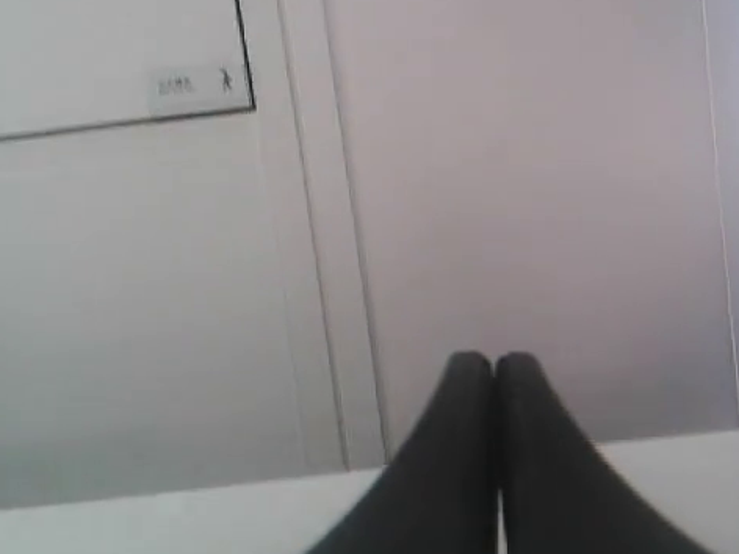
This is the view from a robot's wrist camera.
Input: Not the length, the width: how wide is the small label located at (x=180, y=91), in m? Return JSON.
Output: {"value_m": 0.060}
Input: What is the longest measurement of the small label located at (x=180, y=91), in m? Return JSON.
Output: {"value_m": 0.126}
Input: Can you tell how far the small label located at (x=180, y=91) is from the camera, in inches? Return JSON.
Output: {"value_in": 39.8}
